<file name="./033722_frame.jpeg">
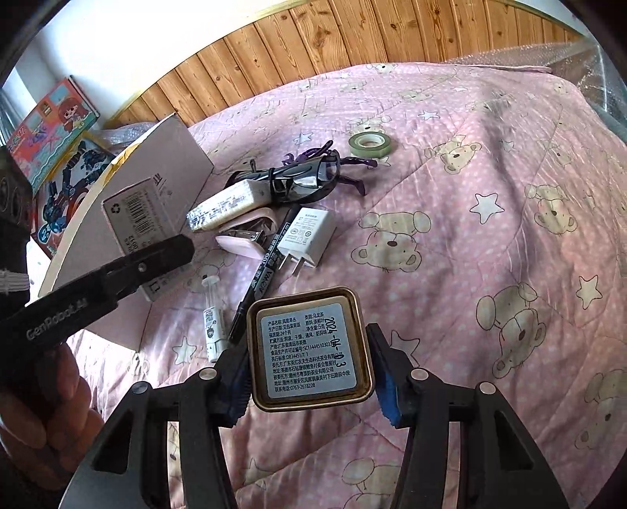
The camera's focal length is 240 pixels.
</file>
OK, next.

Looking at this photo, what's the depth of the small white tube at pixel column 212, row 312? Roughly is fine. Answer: It's about 187 mm away.
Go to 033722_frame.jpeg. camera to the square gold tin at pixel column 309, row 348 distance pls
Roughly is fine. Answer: Maybe 87 mm.
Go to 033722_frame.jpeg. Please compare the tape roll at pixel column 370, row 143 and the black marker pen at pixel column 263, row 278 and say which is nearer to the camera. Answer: The black marker pen, I think.
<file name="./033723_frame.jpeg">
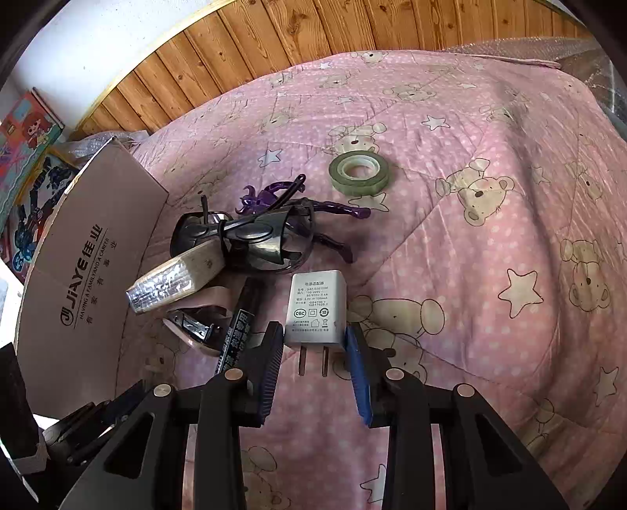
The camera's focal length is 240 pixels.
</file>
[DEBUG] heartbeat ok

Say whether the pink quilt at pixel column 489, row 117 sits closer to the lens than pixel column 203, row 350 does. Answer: No
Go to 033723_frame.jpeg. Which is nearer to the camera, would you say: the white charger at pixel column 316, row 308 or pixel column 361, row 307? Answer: Pretty sure it's the white charger at pixel column 316, row 308.
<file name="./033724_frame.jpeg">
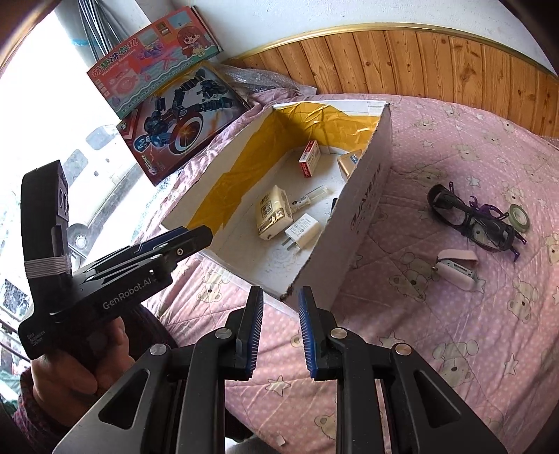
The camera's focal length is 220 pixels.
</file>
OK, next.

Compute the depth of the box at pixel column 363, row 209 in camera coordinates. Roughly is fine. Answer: 226 mm or so.
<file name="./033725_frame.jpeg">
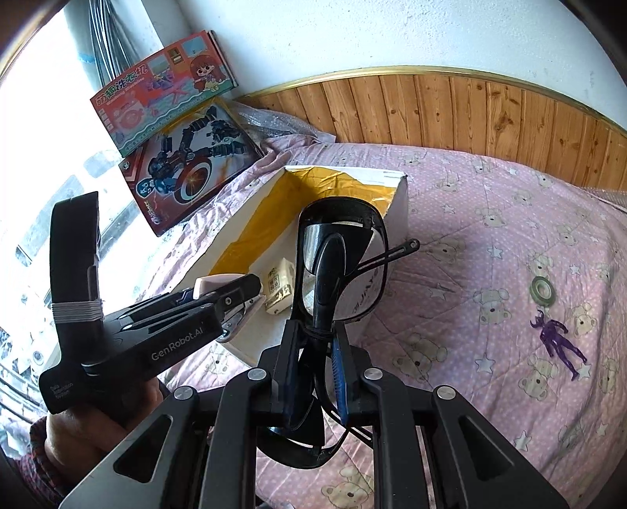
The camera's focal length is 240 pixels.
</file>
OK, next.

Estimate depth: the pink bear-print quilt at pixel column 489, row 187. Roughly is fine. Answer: Roughly 393 mm from the viewpoint.
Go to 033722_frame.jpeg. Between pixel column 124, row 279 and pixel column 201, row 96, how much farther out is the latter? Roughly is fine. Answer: Pixel column 201, row 96 is 431 mm farther back.
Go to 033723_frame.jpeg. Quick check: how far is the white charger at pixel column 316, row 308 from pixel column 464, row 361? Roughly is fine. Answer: My estimate is 86 mm.
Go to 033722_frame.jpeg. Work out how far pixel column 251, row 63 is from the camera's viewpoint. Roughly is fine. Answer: About 438 mm from the camera.
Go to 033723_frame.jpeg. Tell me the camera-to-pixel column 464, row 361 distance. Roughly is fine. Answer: 104 mm.
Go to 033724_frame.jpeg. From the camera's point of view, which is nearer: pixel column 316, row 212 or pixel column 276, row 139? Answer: It's pixel column 316, row 212.
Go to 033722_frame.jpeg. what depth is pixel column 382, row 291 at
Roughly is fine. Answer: Estimated at 159 mm.
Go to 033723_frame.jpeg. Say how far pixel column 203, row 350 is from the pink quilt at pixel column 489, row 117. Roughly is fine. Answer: Just about 326 mm.
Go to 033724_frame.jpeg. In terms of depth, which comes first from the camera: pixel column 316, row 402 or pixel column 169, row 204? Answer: Pretty sure it's pixel column 316, row 402.
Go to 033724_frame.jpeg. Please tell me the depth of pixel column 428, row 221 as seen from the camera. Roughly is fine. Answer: Approximately 245 mm.
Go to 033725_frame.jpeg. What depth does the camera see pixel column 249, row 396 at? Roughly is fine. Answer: It's 66 mm away.
